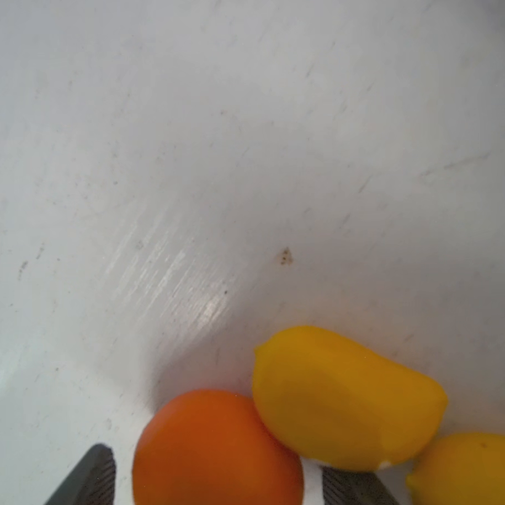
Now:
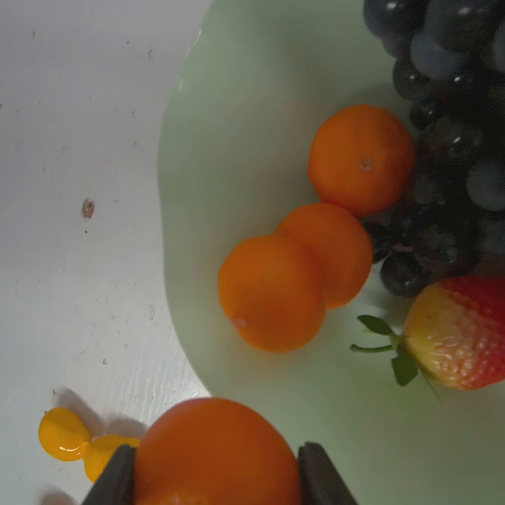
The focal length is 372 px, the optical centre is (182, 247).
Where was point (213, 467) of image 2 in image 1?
moved
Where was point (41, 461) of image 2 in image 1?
hidden
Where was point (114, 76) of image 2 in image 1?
out of view
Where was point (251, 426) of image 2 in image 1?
moved
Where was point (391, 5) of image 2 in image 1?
out of view
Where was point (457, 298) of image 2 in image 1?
out of view
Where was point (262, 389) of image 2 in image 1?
out of view
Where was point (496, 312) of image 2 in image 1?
out of view
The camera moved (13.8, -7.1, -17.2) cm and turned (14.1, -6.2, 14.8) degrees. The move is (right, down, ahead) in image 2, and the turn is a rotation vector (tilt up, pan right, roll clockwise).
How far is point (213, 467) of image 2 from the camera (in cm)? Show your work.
Same point in image 1: it moved, so can't triangulate
Depth by eye ≈ 8.0 cm
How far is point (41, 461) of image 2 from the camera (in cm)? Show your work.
Same point in image 1: hidden, so can't triangulate
Depth by eye ≈ 25.9 cm
